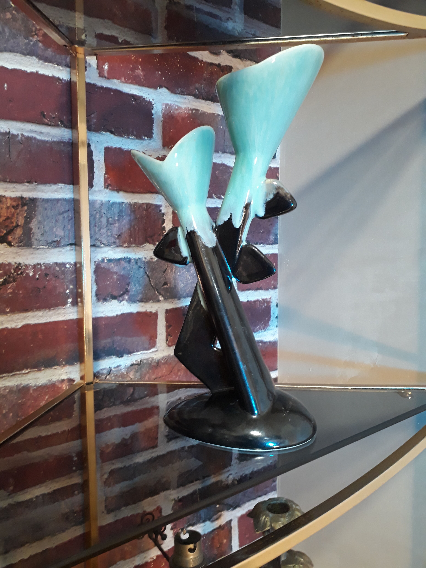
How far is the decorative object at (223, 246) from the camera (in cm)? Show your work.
Opposite edges: (252, 65), (244, 452)
True span ≈ 37.4 cm
Apparent span = sqrt((252 - 244)^2 + (452 - 65)^2) = 387 px
Focal length ≈ 440 px
Distance = focal length * true span / apparent span = 440 * 37.4 / 387 = 42.5 cm
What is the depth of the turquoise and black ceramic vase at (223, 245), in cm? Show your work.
Opposite edges: (231, 72), (223, 447)
True span ≈ 33.8 cm
Apparent span = sqrt((231 - 223)^2 + (447 - 72)^2) = 375 px
Distance = focal length * true span / apparent span = 440 * 33.8 / 375 = 39.7 cm
